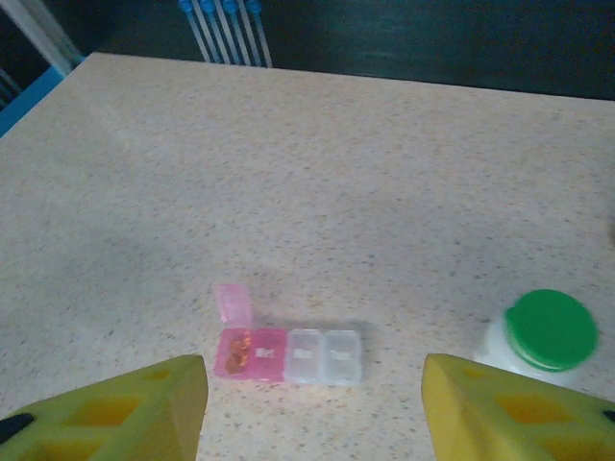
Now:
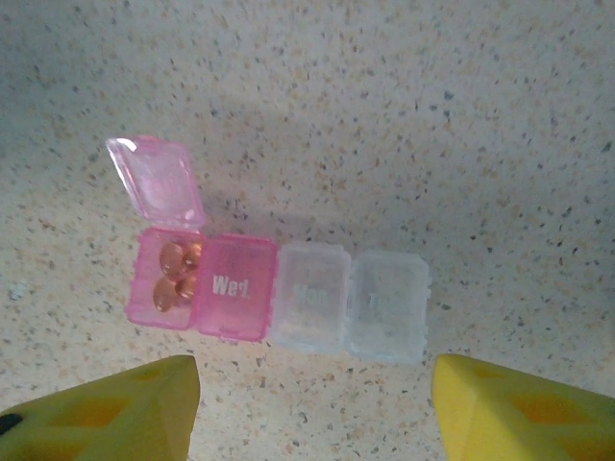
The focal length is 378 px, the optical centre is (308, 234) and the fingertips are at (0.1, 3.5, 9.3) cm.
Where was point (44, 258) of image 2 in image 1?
[167, 353]
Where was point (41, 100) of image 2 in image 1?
[170, 274]
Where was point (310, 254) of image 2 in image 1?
[303, 334]
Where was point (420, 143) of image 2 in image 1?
[359, 280]
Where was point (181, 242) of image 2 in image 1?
[240, 335]
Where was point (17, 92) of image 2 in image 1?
[158, 271]
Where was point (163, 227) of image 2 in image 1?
[232, 328]
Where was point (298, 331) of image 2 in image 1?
[297, 373]
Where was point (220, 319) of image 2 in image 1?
[259, 370]
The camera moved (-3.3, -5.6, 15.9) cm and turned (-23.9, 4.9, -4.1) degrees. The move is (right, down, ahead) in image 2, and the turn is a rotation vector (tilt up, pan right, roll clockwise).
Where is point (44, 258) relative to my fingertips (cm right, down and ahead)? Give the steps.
In image 1: (167, 353)
Lens distortion: small
Corrected for the turn = (167, 353) rotated by (23.9, -4.9, 4.1) degrees = (132, 181)
Disparity in x = 132 - 44 = 88 px
Pixels from centre = 132 - 308 = -176 px
Depth = (focal length * move right - pixels from centre * move ahead) / disparity = (378 * (-3.3) - (-176) * 15.9) / 88 = (-1247.4 - (-2798.4)) / 88 = 1551 / 88 = 17.6 cm
Right of the camera: about -12.5 cm
Down from the camera: about 1.2 cm
Offset = (right, down, depth) - fingertips = (-12.5, 1.2, 17.6) - (0.1, 3.5, 9.3) = (-12.6, -2.3, 8.3) cm
Is that point where the fingertips would close? no
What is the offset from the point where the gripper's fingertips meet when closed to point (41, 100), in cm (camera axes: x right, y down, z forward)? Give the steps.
In image 1: (170, 274)
Lens distortion: small
Corrected for the turn = (170, 274) rotated by (23.9, -4.9, 4.1) degrees = (127, 98)
Disparity in x = 127 - 41 = 86 px
Pixels from centre = 127 - 308 = -181 px
Depth = (focal length * move right - pixels from centre * move ahead) / disparity = (378 * (-3.3) - (-181) * 15.9) / 86 = (-1247.4 - (-2877.9)) / 86 = 1630.5 / 86 = 19.0 cm
Right of the camera: about -13.6 cm
Down from the camera: about -6.9 cm
Offset = (right, down, depth) - fingertips = (-13.6, -6.9, 19.0) - (0.1, 3.5, 9.3) = (-13.7, -10.4, 9.7) cm
Is that point where the fingertips would close? no
